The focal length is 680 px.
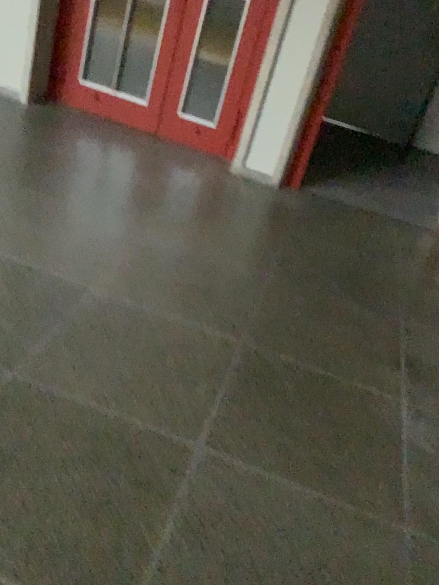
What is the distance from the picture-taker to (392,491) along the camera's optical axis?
2287mm

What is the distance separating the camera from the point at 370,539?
207 cm

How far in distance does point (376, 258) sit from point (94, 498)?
2552 mm

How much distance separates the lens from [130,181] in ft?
13.2

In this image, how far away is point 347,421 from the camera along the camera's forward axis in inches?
101

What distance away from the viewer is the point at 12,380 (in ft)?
7.36

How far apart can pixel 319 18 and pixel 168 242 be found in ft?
5.81

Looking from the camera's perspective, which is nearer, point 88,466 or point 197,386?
point 88,466

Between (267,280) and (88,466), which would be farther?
(267,280)

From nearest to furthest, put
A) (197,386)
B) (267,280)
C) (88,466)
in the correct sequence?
(88,466)
(197,386)
(267,280)

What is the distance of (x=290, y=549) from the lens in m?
1.96

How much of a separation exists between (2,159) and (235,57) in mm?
1748

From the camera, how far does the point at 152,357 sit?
8.39 feet

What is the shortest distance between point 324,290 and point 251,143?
62.1 inches

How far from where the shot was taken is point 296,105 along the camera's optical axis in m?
4.33

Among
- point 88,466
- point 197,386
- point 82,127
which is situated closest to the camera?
point 88,466

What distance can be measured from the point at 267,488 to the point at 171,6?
11.4ft

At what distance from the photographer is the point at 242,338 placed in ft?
9.32

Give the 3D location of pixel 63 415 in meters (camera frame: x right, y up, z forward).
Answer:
(-0.50, -0.39, 2.17)

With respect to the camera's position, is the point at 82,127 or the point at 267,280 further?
the point at 82,127

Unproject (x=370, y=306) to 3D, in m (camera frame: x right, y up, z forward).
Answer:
(0.75, -0.07, 3.42)

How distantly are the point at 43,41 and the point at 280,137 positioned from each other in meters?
1.78

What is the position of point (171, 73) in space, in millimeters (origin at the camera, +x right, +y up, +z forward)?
(-333, 1537, 4653)
